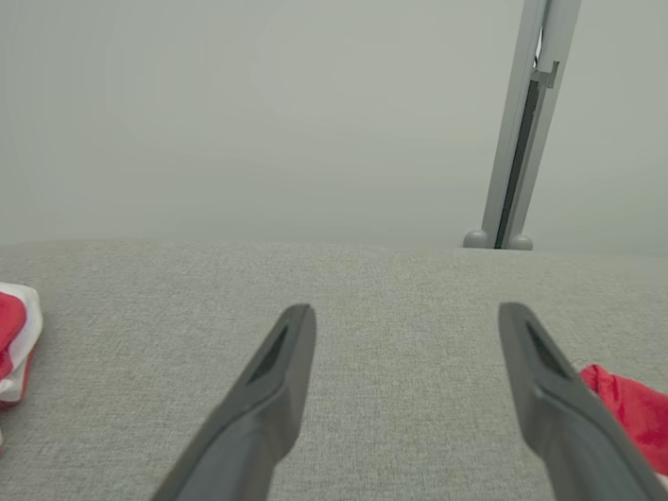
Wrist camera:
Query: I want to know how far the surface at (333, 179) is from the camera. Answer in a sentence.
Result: The distance between the lens and the surface at (333, 179) is 72.5 centimeters.
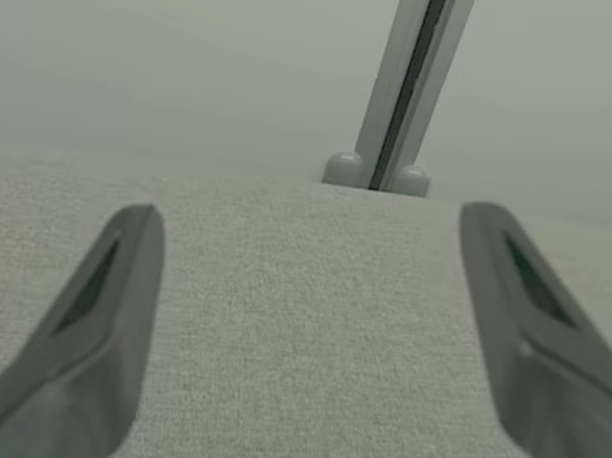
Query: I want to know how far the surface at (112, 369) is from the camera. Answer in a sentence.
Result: The distance between the lens and the surface at (112, 369) is 8.5 centimeters.
